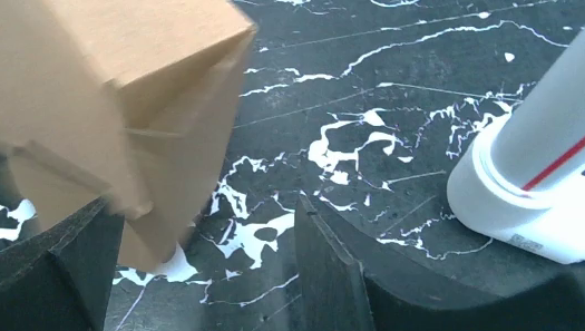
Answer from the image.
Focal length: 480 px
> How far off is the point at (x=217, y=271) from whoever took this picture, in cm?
20.5
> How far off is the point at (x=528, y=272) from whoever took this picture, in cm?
20.5
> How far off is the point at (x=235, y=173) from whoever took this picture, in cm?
22.2
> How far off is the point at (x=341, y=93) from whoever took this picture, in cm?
23.8
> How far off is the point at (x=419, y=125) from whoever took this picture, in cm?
23.1
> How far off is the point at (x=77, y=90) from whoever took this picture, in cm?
13.6
